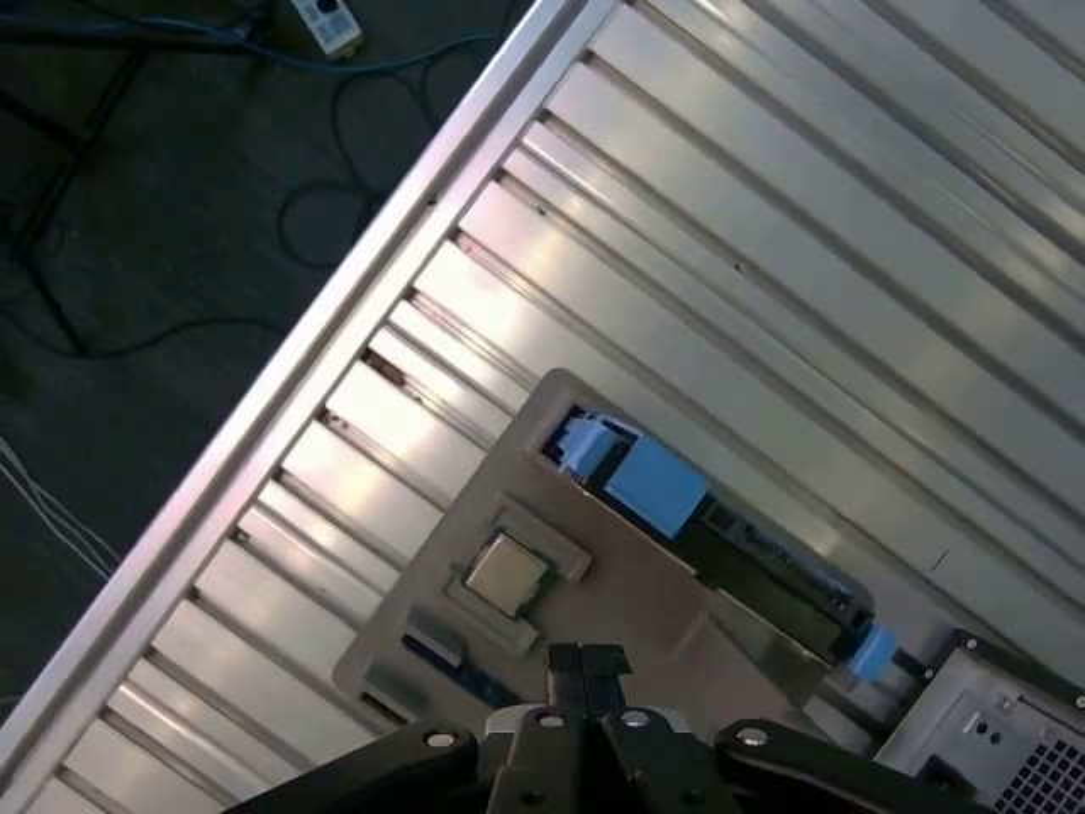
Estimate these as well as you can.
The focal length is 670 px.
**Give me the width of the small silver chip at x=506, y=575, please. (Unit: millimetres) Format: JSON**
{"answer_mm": 32}

